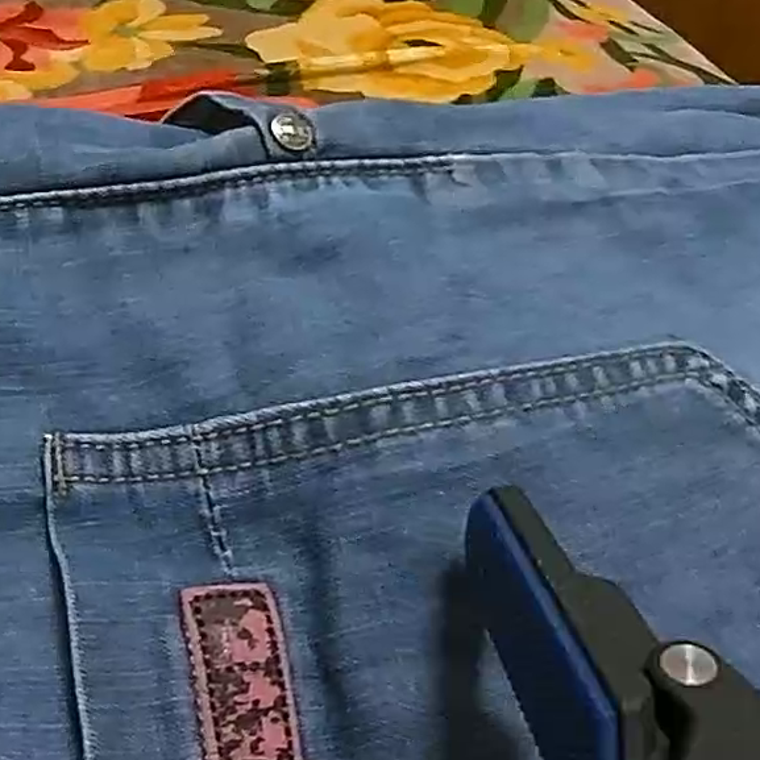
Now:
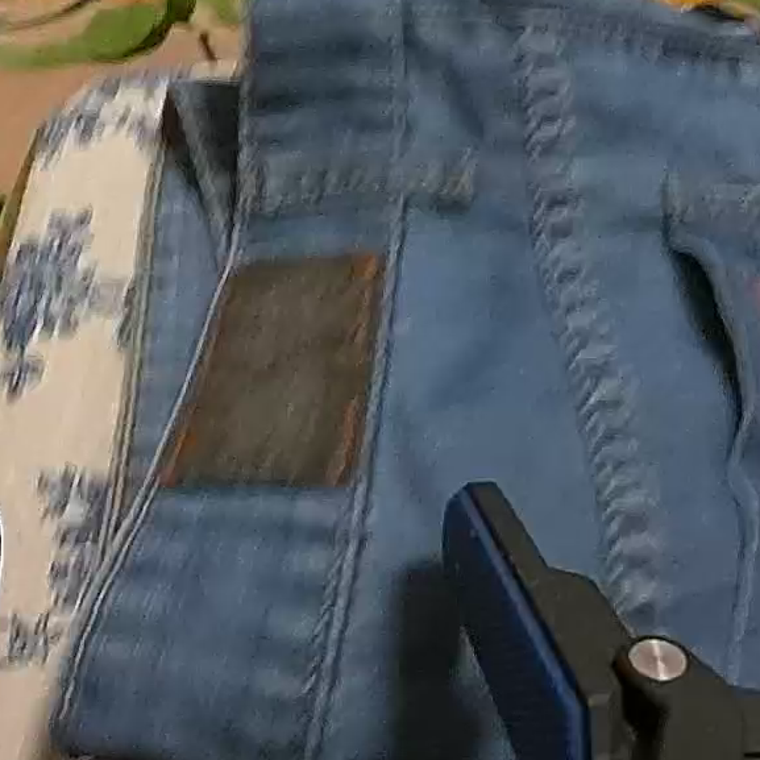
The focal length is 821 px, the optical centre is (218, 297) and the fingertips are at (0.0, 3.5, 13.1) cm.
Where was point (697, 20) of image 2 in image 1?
[146, 152]
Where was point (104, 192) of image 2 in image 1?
out of view
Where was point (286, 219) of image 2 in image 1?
out of view
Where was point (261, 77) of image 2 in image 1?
out of view
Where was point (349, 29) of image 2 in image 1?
out of view
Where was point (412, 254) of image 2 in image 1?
out of view
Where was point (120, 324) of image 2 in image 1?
out of view
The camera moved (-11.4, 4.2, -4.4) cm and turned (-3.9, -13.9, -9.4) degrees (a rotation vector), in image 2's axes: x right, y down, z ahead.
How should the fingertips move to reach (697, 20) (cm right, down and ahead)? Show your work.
Same point in image 1: (146, 152)
Lens distortion: too large to triangulate
Depth by eye ≈ 20.7 cm
Right of the camera ≈ 14.5 cm
Down from the camera ≈ -8.4 cm
From the fingertips = (right, down, depth) - fingertips = (14.5, -8.4, 20.7) - (0.0, 3.5, 13.1) = (14.5, -11.9, 7.6) cm
Would closing now pinch that exact spot? no
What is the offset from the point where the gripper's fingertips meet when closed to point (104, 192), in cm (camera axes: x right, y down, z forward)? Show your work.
Same point in image 1: out of view, so can't triangulate
Depth by eye ≈ 22.6 cm
Right of the camera = (x - centre x) × depth / focal length = (104 - 218) × 22.6 / 821 = -3.1 cm
Down from the camera = (y - centre y) × depth / focal length = (192 - 297) × 22.6 / 821 = -2.9 cm
From the fingertips = (right, down, depth) - fingertips = (-3.1, -2.9, 22.6) - (0.0, 3.5, 13.1) = (-3.1, -6.4, 9.5) cm
Would closing now pinch that exact spot? no
